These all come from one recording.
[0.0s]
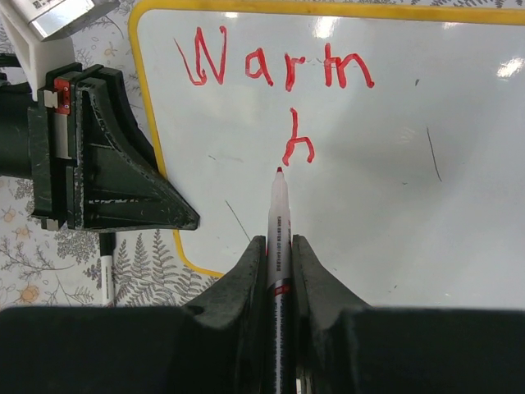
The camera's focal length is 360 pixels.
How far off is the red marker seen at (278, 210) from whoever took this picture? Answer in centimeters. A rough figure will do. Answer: 14 cm.
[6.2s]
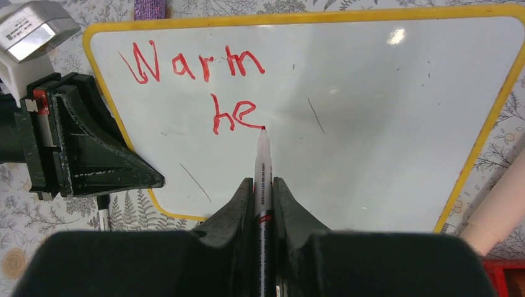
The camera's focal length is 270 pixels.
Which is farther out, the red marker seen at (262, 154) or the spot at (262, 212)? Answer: The red marker seen at (262, 154).
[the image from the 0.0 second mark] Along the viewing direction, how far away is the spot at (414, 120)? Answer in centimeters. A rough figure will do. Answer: 19 cm.
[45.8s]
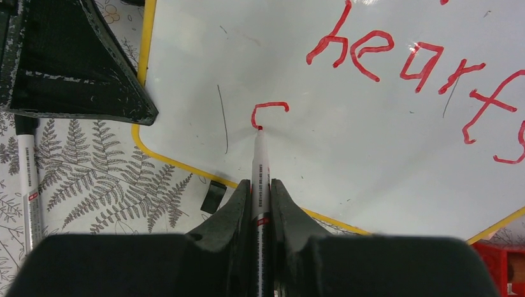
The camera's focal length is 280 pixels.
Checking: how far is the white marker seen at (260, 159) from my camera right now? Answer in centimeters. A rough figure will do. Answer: 16 cm.
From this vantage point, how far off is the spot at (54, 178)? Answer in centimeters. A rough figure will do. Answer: 22 cm.
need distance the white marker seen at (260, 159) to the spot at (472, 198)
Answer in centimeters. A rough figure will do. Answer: 17 cm.
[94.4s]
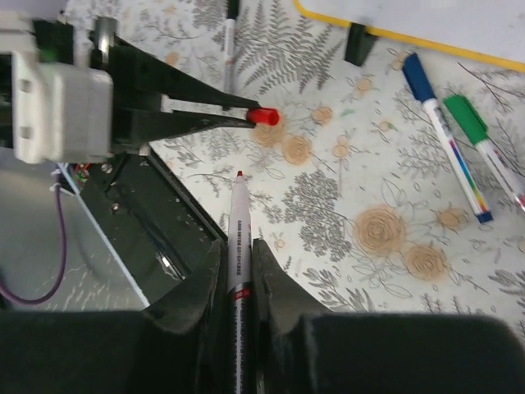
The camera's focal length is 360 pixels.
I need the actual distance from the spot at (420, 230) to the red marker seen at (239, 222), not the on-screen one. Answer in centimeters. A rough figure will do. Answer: 19 cm.
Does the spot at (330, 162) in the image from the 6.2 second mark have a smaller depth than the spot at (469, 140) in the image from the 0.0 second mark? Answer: No.
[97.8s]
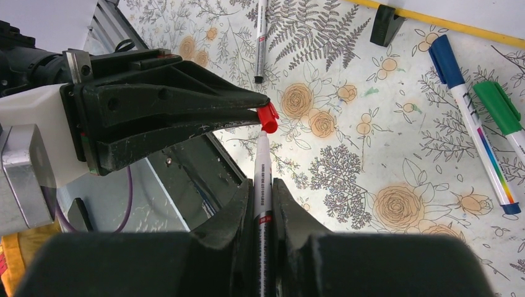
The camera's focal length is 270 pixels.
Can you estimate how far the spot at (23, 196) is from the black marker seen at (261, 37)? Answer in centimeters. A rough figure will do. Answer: 27 cm.
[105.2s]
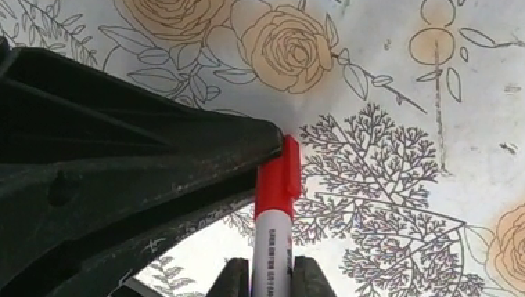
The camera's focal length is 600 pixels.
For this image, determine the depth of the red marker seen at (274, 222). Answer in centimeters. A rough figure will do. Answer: 15 cm.
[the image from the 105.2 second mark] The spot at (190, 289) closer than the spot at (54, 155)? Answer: No.
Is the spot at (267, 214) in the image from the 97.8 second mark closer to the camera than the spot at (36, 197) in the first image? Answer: Yes.
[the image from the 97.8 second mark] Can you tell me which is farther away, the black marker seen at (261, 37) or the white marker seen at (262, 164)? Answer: The black marker.
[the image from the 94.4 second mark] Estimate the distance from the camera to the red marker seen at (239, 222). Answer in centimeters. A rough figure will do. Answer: 15 cm.
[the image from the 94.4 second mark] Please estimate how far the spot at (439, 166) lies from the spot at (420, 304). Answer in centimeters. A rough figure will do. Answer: 11 cm.
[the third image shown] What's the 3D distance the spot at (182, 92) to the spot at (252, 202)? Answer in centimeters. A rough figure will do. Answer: 10 cm.
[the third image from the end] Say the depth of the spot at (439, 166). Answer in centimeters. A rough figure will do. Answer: 28 cm.
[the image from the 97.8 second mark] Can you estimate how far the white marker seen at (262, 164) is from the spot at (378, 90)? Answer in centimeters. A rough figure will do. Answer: 16 cm.
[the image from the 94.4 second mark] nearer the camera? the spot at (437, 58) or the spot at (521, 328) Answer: The spot at (521, 328).
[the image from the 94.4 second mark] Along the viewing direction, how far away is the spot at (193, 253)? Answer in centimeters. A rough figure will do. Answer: 39 cm.
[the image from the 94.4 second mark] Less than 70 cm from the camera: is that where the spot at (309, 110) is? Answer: Yes.
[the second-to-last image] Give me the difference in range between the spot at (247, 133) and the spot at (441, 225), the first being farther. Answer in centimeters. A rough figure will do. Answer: 12 cm.
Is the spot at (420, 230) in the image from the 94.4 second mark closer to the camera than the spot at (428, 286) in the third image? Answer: No.
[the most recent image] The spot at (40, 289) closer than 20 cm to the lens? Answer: Yes.
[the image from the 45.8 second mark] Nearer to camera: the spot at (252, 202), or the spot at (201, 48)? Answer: The spot at (252, 202).
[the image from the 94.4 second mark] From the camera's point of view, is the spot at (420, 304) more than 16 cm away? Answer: Yes.
